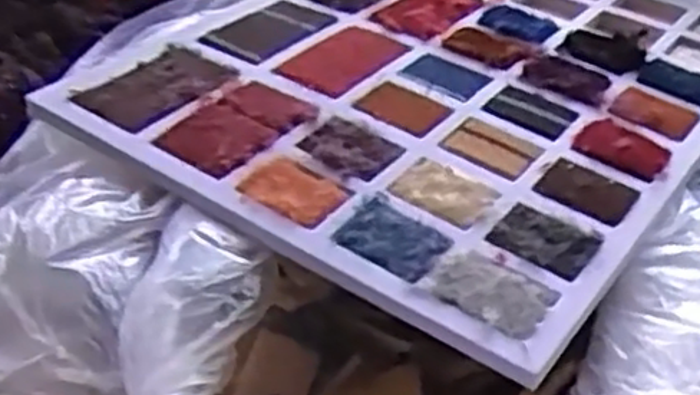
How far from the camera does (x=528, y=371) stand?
16.71 inches

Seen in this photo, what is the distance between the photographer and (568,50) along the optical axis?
2.121 ft

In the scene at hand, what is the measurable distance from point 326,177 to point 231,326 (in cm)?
10.7

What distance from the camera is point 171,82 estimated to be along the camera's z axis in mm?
605

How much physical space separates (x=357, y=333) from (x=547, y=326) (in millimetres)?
130

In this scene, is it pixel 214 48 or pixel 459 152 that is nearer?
pixel 459 152

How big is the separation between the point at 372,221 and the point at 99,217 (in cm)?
14.4

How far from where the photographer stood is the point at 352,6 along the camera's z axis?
70.9cm

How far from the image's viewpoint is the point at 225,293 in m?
0.47

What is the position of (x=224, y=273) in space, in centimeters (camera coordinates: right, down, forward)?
(-6.3, 3.9, 47.7)

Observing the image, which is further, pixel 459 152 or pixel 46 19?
pixel 46 19

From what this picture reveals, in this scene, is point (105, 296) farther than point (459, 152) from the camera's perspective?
No

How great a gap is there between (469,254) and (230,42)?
264 mm

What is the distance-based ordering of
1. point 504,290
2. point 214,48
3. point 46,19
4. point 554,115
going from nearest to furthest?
point 504,290 → point 554,115 → point 214,48 → point 46,19

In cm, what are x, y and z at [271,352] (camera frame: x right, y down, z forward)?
(-4.2, 8.5, 50.4)

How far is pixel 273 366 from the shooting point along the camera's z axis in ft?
1.65

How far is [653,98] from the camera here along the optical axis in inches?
23.95

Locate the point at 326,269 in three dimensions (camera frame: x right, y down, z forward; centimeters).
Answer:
(-1.2, 3.8, 48.3)

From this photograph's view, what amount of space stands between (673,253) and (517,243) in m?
0.10

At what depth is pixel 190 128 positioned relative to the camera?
57.1cm

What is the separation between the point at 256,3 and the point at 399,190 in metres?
0.27

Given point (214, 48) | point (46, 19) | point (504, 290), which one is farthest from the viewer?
point (46, 19)

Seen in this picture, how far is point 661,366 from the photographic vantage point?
1.452ft
